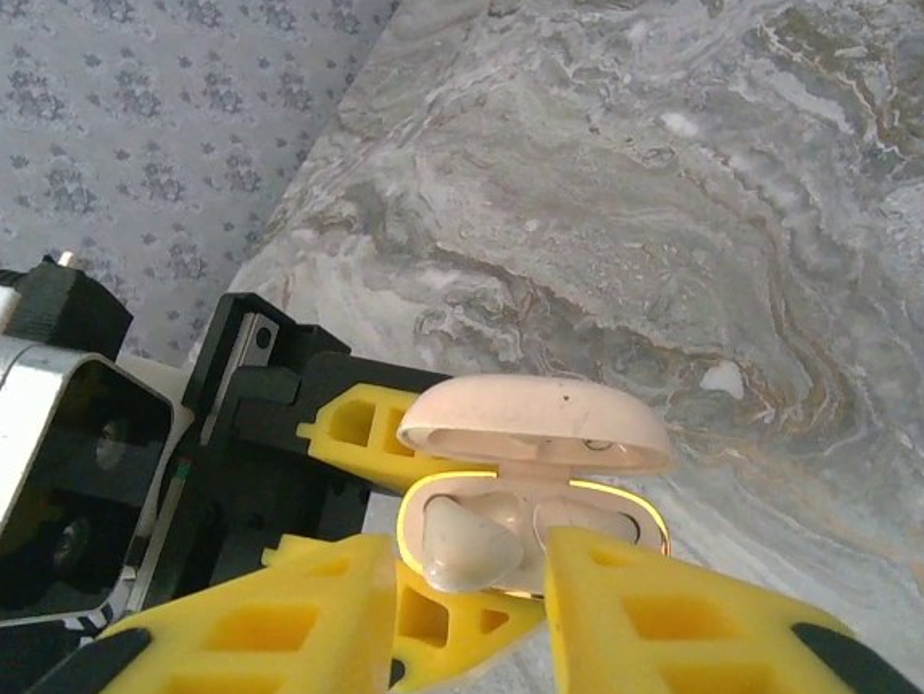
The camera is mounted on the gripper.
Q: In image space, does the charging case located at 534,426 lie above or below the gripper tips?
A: The charging case located at 534,426 appears above the gripper tips in the image.
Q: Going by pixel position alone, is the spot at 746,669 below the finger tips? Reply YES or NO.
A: YES.
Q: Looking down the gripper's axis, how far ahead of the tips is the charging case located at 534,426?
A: About 1.0 in, forward only.
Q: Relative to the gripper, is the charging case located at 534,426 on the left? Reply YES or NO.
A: NO.
